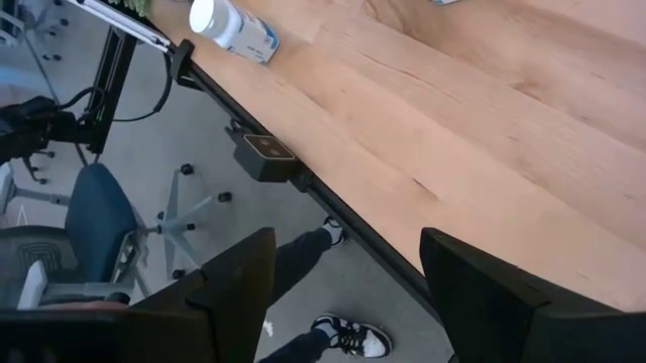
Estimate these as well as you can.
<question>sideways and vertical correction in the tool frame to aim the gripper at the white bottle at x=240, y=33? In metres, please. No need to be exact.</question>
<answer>left: 0.09m, then up: 0.08m</answer>
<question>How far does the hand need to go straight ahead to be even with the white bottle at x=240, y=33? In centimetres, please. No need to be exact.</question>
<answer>26cm</answer>
